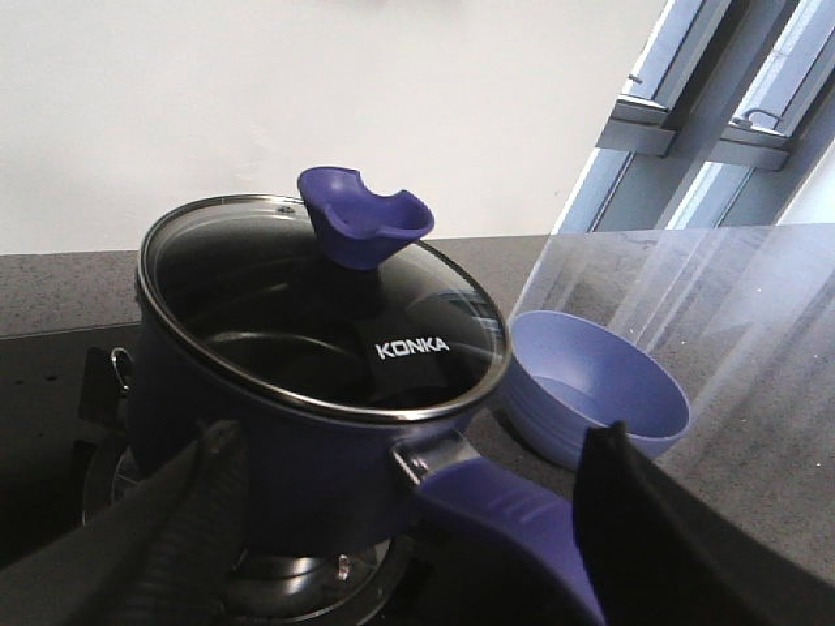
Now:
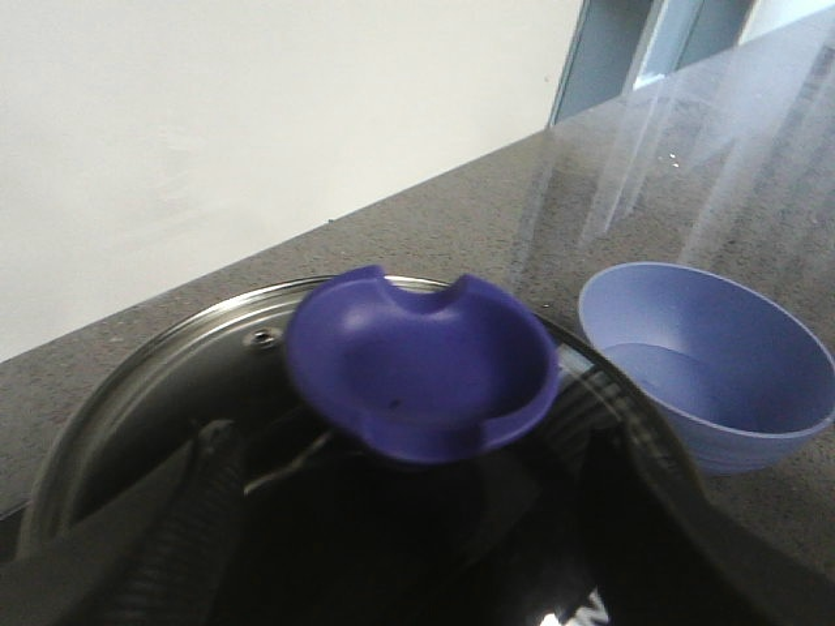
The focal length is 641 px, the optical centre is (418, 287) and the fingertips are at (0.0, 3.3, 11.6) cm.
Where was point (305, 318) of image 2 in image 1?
[312, 174]
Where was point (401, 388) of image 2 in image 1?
[348, 217]
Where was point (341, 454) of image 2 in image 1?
[315, 257]
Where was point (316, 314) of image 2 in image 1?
[318, 175]
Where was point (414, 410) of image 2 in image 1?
[350, 224]
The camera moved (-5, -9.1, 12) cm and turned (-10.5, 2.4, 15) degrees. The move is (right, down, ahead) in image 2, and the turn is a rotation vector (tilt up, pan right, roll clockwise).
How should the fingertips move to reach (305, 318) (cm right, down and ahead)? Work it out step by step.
In image 1: (312, 174)
Lens distortion: small
With the camera's turn undone = (312, 174) rotated by (10.5, -2.4, -15) degrees = (236, 85)
Parallax in y = 85 - 318 = -233 px
Pixels from centre = 85 - 287 = -202 px
Depth = (focal length · move down - pixels from centre · move ahead) / parallax = (641 · (-9.1) - (-202) · 12) / (-233) = (-5833.1 - (-2424)) / (-233) = -3409.1 / (-233) = 14.6 cm
Right of the camera = (x - centre x) · depth / focal length = (305 - 418) · 14.6 / 641 = -2.6 cm
Down from the camera = (y - centre y) · depth / focal length = (318 - 287) · 14.6 / 641 = 0.7 cm
Offset = (right, down, depth) - fingertips = (-2.6, 0.7, 14.6) - (0.0, 3.3, 11.6) = (-2.6, -2.6, 3.0) cm
Would the fingertips close on that exact spot? no
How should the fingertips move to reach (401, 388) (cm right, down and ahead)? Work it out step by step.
In image 1: (348, 217)
Lens distortion: small
With the camera's turn undone = (348, 217) rotated by (10.5, -2.4, -15) degrees = (286, 120)
Parallax in y = 120 - 388 = -268 px
Pixels from centre = 120 - 287 = -167 px
Depth = (focal length · move down - pixels from centre · move ahead) / parallax = (641 · (-9.1) - (-167) · 12) / (-268) = (-5833.1 - (-2004)) / (-268) = -3829.1 / (-268) = 14.3 cm
Right of the camera = (x - centre x) · depth / focal length = (401 - 418) · 14.3 / 641 = -0.4 cm
Down from the camera = (y - centre y) · depth / focal length = (388 - 287) · 14.3 / 641 = 2.3 cm
Offset = (right, down, depth) - fingertips = (-0.4, 2.3, 14.3) - (0.0, 3.3, 11.6) = (-0.4, -1.0, 2.7) cm
Would the fingertips close on that exact spot? no
